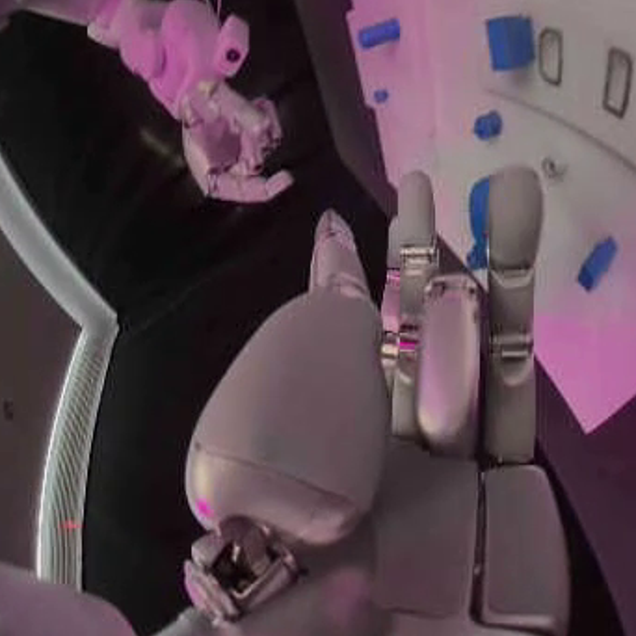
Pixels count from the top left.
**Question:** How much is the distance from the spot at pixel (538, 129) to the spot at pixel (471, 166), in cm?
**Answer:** 8

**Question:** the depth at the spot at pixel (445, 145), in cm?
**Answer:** 20

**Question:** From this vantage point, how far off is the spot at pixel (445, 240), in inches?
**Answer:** 11

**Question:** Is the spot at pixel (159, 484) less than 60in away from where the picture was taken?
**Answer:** Yes.

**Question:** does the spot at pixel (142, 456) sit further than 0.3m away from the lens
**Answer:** Yes.

